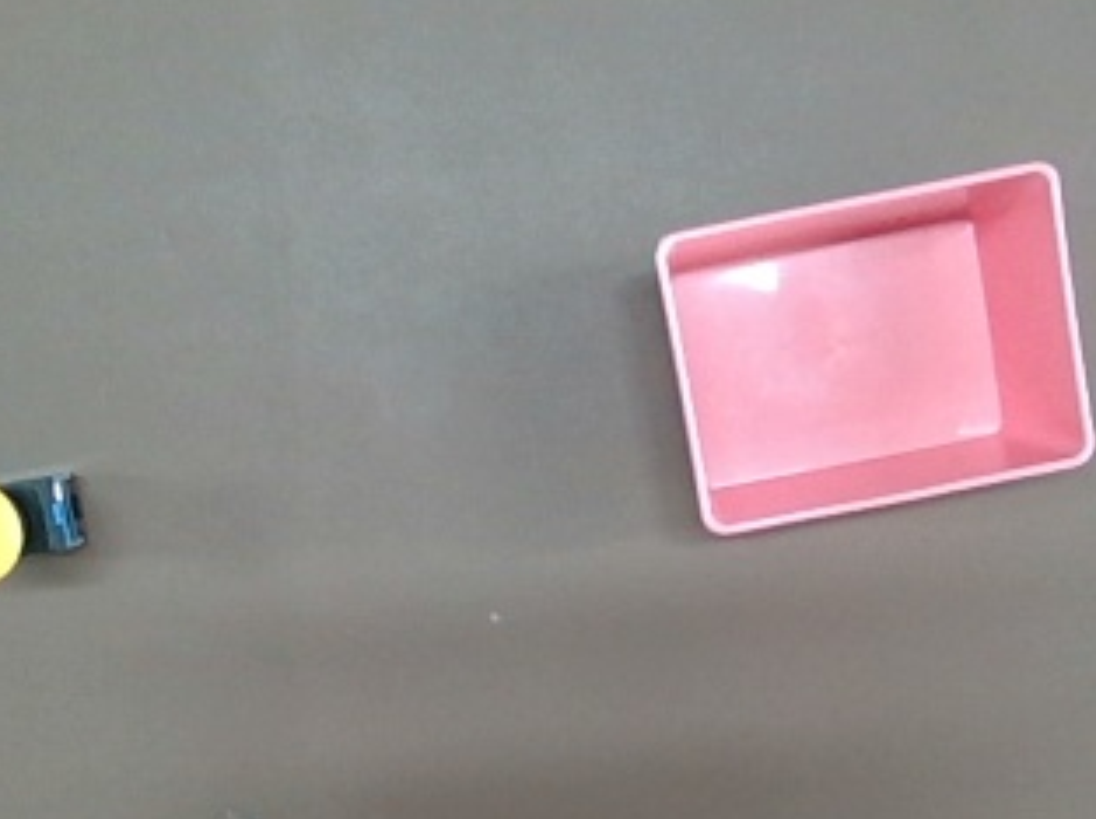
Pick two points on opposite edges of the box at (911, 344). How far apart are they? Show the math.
Actual size: about 15.1 cm
Endpoints: (678, 388), (1077, 313)
Size in the image = sqrt((1077 - 678)^2 + (388 - 313)^2) = 406 px
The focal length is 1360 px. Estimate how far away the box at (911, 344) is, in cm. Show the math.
Distance = focal length * actual size / size in the image = 1360 * 15.1 / 406 = 50.6 cm
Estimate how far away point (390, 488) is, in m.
0.56
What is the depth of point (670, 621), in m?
0.56
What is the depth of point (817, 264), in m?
0.54
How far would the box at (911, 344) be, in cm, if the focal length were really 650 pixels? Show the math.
Distance = focal length * actual size / size in the image = 650 * 15.1 / 406 = 24.2 cm
